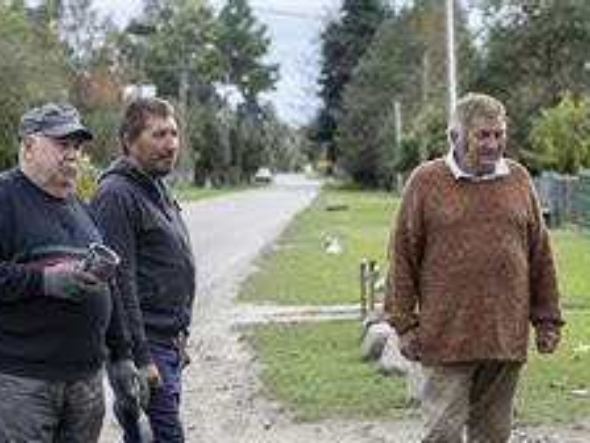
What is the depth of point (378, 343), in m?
14.969
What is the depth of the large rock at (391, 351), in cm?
1405.5
